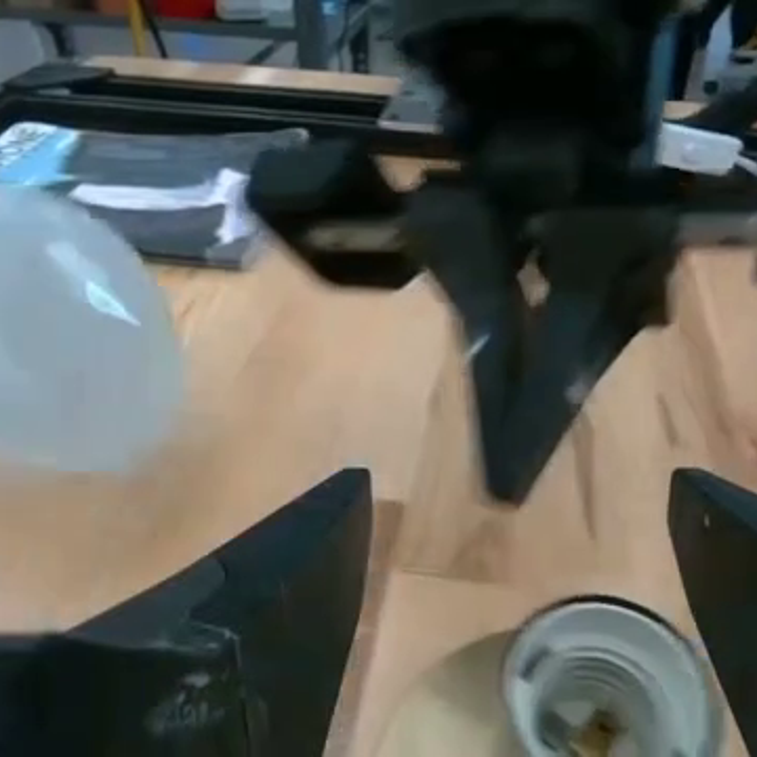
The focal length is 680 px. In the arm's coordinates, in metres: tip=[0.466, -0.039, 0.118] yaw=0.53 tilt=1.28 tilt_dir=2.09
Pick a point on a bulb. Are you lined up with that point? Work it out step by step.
Bulb: at (74, 335)
Where the gripper would land if lowered vertically: (506, 659)
Gap right in the picture ≈ -0.142 m
Gap up in the picture ≈ 0.119 m
Picture right, in the arm's axes = (cos(yaw), sin(yaw)) = (cos(0.53), sin(0.53)) = (0.863, 0.506)
Picture up, in the arm's axes = (-sin(yaw), cos(yaw)) = (-0.506, 0.863)
Move = gap right × picture right + gap up × picture up = -0.142 × (0.863, 0.506) + 0.119 × (-0.506, 0.863) = (-0.183, 0.031) m
Target = tip + move = (0.466, -0.039) + (-0.183, 0.031) = (0.283, -0.008) m
Length of the move = √((-0.183)² + 0.031²) = 0.186 m
Lined up (within 0.02 m)? 0.186 ≥ 0.02, so no
